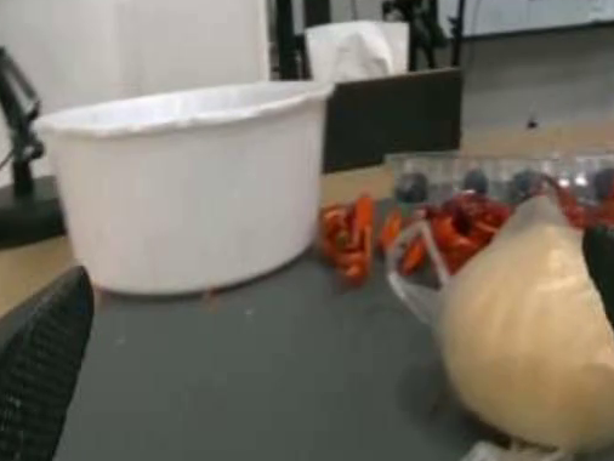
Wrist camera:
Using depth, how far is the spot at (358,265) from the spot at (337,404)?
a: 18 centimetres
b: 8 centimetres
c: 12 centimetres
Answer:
c
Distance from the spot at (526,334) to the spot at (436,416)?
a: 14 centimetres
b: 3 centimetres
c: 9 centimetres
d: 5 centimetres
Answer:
d
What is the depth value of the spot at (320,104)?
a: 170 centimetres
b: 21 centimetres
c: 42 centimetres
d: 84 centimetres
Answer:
c
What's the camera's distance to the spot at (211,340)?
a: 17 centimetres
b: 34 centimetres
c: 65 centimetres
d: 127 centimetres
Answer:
b
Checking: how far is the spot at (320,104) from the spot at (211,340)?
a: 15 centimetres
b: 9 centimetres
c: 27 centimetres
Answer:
a
